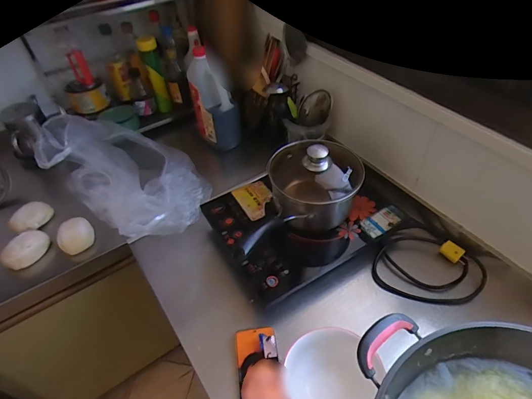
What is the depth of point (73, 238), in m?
0.736
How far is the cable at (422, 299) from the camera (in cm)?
70.9
